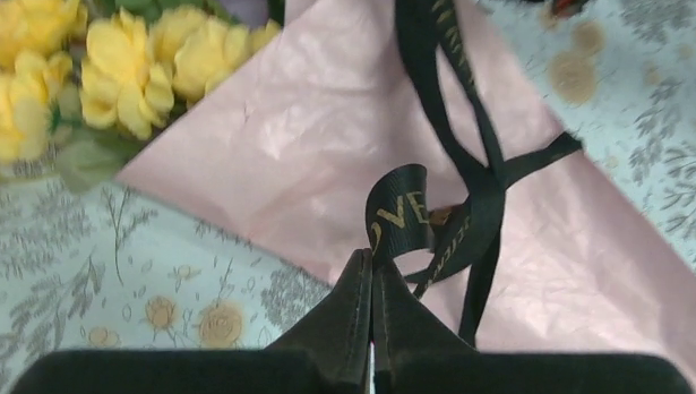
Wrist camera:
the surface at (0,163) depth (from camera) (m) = 0.30
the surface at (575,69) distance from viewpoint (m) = 0.39
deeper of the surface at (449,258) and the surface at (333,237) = surface at (333,237)
